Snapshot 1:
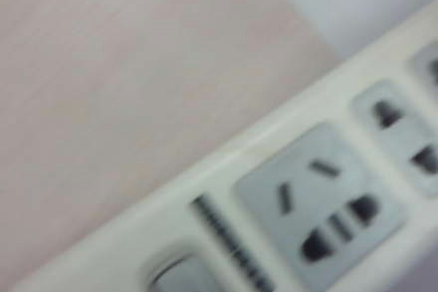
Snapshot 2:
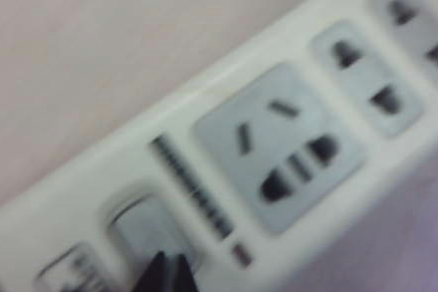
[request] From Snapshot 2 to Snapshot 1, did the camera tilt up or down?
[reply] Up.
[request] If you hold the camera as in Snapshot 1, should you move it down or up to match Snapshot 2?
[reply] Down.
